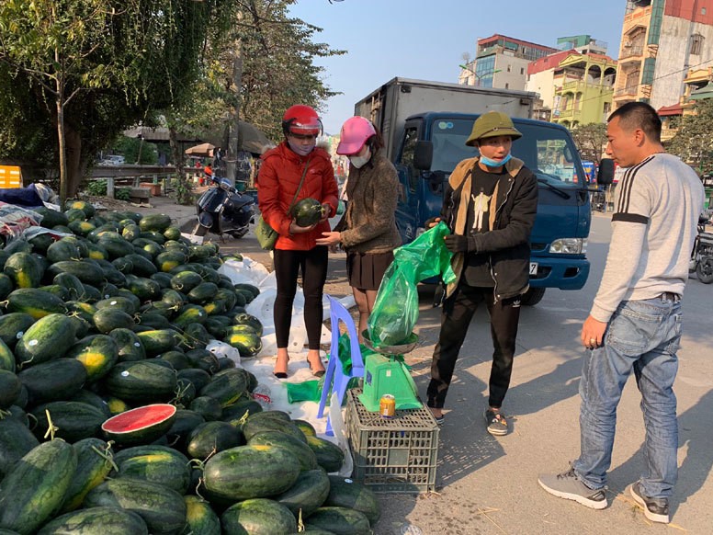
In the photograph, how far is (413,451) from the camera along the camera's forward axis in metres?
3.20

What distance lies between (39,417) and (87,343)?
0.60 meters

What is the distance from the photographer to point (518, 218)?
3688mm

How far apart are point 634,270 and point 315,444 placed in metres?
1.96

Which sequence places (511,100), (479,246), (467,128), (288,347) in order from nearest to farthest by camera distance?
(479,246) → (288,347) → (467,128) → (511,100)

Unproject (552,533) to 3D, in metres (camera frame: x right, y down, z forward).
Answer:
(1.07, 1.46, 3.02)

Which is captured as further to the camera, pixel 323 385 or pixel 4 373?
pixel 323 385

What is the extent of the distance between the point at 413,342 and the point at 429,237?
0.74 metres

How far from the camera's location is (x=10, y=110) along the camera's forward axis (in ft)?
35.8

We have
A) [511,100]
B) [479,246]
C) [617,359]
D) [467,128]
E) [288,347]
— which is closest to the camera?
[617,359]

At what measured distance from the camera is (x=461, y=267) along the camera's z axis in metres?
3.86

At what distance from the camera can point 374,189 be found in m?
4.34

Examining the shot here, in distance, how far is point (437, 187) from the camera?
6603 millimetres

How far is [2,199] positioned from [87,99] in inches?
234

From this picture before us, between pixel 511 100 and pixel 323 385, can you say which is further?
pixel 511 100

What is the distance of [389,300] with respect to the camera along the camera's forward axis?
3604 millimetres

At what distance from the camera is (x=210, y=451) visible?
269cm

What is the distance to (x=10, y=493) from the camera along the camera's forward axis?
1985 millimetres

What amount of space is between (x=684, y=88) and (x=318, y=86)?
142ft

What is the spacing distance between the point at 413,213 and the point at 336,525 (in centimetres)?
489

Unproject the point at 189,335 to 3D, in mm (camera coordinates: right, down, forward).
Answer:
(-1304, 535, 4329)

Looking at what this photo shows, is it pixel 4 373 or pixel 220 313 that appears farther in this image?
pixel 220 313

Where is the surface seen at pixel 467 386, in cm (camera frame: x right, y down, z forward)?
(101, 108, 501)
